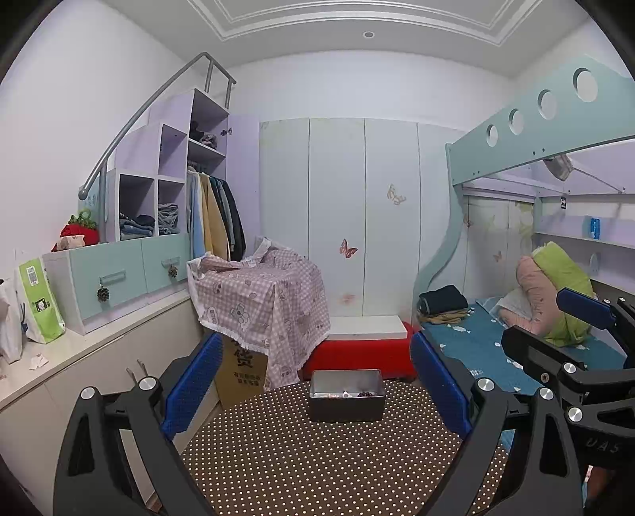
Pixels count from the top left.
**How much distance separates the camera from the cardboard carton at (240, 373)?
a. 1.8 ft
b. 3.8 ft
c. 0.9 ft**
b

**How far away from the viewer does the spot at (318, 160) sit?
a. 10.1 ft
b. 5.4 ft**
b

**Give me the range from the camera to the grey metal box at (346, 405).
a. 1.3 ft
b. 0.5 ft
c. 0.3 ft
d. 0.8 ft**
a

**Could you estimate how far the round counter at (318, 468) is from the camera?
a. 2.0 ft
b. 1.0 ft**
b

**So which is further, the spot at (396, 355) or the pink checked cloth at (266, 294)?
a. the spot at (396, 355)
b. the pink checked cloth at (266, 294)**
a

**the depth at the spot at (363, 309)?
a. 5.9 ft
b. 11.6 ft**
a

**Report the depth value at the spot at (244, 438).
a. 3.5 ft
b. 0.7 ft
c. 2.0 ft
d. 1.2 ft**
d

